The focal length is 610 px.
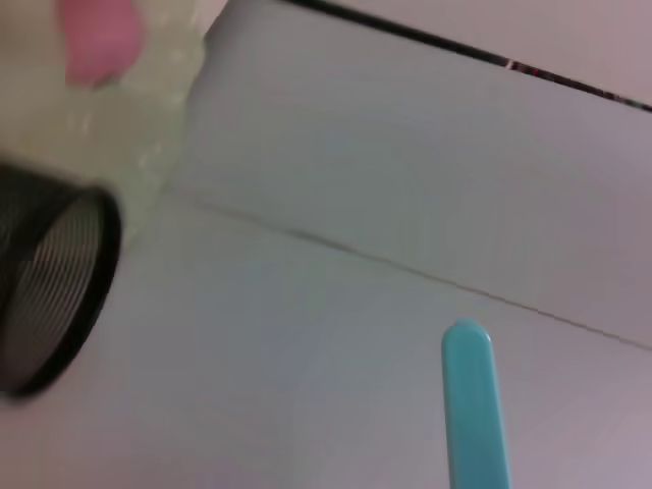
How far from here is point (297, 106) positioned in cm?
63.3

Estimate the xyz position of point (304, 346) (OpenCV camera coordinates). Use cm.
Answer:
(-2.0, 7.2, 43.8)

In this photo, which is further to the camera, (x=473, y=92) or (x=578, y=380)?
(x=473, y=92)

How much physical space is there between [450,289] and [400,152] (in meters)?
0.171

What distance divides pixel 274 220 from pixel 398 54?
332mm

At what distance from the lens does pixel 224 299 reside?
0.450 meters

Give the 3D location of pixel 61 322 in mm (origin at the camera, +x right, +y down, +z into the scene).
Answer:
(-108, 31, 248)

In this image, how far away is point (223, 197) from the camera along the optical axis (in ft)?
1.711

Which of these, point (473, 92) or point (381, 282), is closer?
point (381, 282)

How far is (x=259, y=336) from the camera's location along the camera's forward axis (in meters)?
0.435

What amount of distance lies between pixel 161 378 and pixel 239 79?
356 millimetres

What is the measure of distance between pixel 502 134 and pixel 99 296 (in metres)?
0.519

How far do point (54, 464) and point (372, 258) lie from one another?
0.273 metres

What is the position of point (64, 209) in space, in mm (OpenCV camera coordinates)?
(-83, -11, 194)

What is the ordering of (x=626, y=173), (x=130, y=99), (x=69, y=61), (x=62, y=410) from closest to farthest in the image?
1. (x=69, y=61)
2. (x=62, y=410)
3. (x=130, y=99)
4. (x=626, y=173)

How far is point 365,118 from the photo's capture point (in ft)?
2.102

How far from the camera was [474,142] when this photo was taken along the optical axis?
2.129 feet

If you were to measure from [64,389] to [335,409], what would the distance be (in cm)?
17.0

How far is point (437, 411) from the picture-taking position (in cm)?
42.6

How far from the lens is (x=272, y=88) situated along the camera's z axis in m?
0.647

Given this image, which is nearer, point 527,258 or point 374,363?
point 374,363

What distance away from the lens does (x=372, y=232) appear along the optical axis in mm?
529

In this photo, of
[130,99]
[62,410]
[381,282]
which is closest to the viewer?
[62,410]
